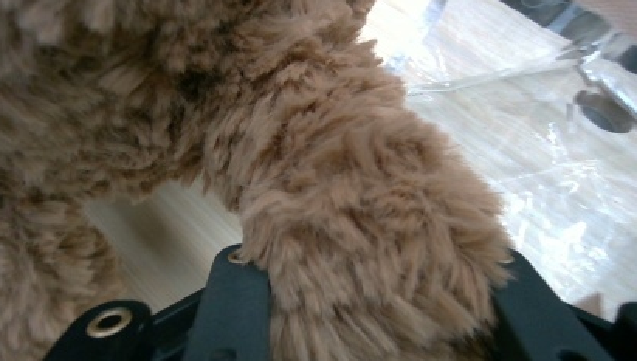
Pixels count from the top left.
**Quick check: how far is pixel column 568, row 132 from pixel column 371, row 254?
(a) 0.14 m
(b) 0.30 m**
b

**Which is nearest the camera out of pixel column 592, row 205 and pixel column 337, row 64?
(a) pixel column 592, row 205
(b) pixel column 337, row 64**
b

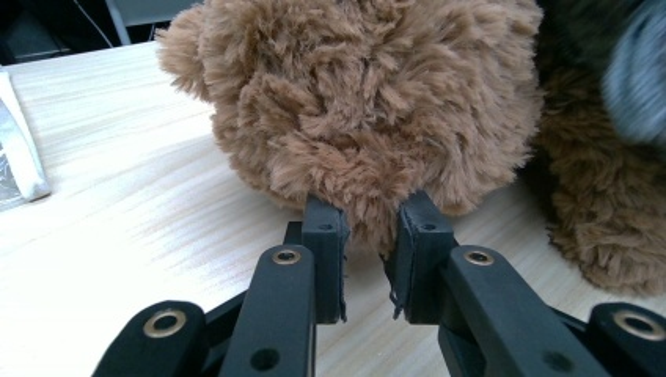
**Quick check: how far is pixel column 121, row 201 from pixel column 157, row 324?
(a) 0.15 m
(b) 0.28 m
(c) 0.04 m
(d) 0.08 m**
a

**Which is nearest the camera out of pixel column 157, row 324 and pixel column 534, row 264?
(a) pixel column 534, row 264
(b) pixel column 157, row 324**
b

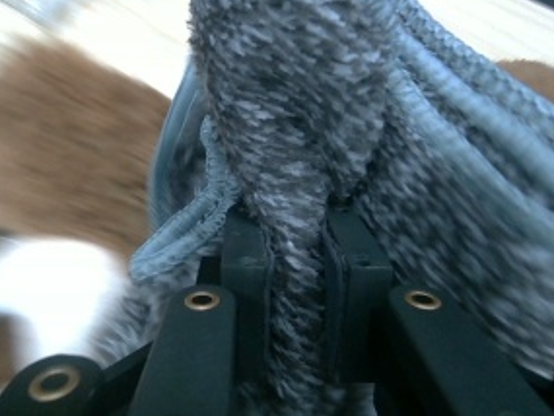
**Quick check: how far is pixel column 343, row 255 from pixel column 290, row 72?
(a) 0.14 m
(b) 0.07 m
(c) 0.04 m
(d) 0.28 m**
c

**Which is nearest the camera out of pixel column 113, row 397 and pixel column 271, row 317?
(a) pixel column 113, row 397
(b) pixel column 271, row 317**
a

